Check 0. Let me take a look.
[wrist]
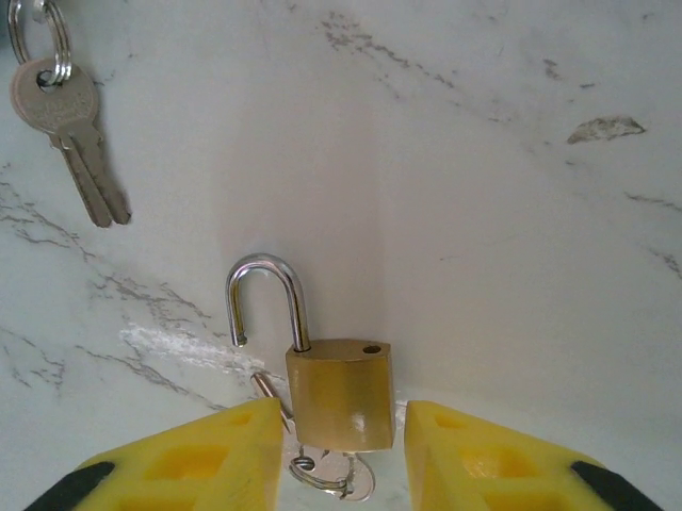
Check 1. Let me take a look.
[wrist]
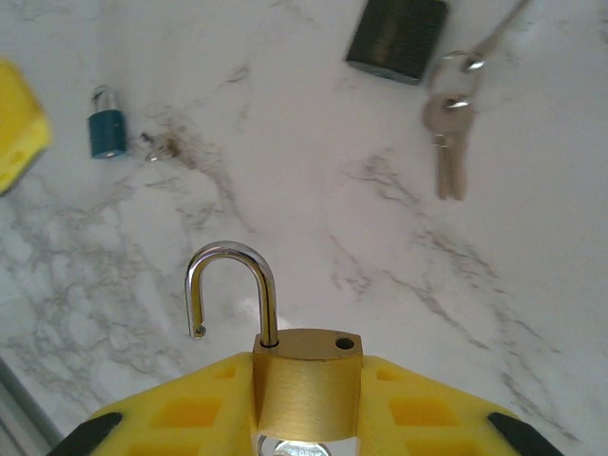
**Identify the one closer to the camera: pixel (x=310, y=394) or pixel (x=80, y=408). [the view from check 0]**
pixel (x=310, y=394)

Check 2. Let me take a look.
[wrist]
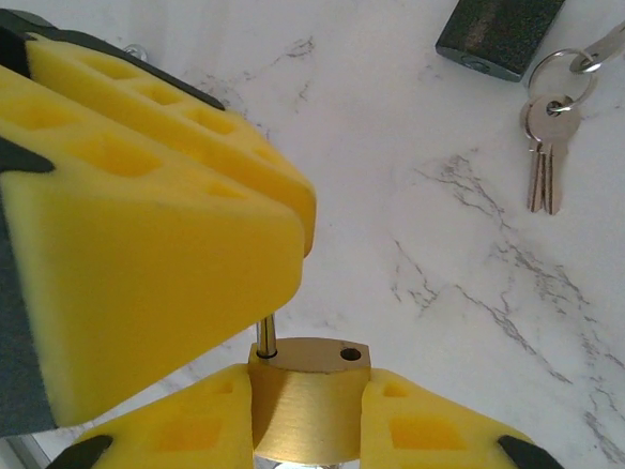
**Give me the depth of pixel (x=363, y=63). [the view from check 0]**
around 8.9 centimetres

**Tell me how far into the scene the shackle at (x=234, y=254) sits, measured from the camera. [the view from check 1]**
around 8.4 centimetres

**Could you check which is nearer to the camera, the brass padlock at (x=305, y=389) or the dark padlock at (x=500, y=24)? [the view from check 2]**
the brass padlock

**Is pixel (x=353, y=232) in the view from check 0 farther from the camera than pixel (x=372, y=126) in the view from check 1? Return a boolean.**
false

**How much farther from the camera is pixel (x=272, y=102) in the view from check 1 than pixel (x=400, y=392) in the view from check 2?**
9.6 centimetres

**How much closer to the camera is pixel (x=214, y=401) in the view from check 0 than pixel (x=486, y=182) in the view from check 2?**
3.9 centimetres

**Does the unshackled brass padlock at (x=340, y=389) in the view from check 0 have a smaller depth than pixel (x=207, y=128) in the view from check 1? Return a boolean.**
true

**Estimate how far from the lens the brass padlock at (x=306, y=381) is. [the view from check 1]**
around 8.1 centimetres

